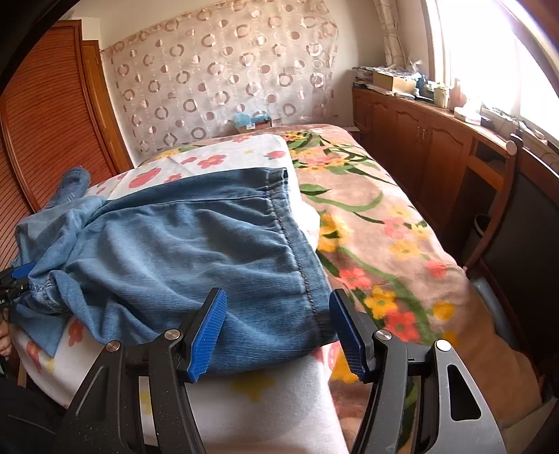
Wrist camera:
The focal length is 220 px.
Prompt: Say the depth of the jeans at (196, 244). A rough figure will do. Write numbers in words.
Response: seventeen centimetres

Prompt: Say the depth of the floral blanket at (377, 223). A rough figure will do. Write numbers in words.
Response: sixty centimetres

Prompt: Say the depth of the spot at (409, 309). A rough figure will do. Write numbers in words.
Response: forty centimetres

